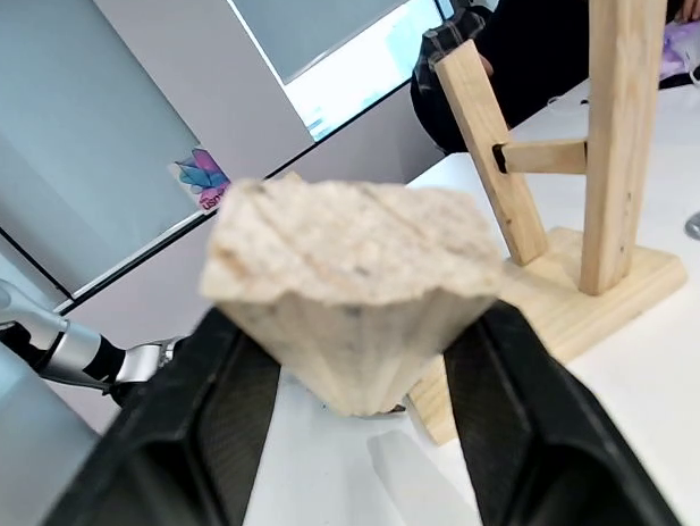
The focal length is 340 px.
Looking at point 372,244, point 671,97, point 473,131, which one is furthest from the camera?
point 671,97

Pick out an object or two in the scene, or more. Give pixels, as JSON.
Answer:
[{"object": "part-built stool", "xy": [584, 220]}]

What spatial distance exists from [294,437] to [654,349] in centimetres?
32.8

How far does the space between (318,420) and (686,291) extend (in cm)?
34.5

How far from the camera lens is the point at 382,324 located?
0.063 meters

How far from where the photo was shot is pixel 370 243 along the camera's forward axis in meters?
0.061

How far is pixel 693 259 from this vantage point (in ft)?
0.925

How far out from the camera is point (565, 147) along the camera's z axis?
10.12 inches

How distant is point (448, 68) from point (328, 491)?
14.80 inches

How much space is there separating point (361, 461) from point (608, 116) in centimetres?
31.0

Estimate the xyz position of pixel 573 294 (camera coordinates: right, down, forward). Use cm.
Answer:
(19.4, 2.8, 29.7)

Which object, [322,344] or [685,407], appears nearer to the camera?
[322,344]

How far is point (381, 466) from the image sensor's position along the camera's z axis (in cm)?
27.8

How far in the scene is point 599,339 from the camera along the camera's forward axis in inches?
10.45

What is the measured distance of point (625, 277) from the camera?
0.282 meters

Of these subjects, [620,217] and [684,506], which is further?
[620,217]

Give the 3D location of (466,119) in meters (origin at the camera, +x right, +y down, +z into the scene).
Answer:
(0.106, -0.129, 0.320)

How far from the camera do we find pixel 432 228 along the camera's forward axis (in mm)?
63
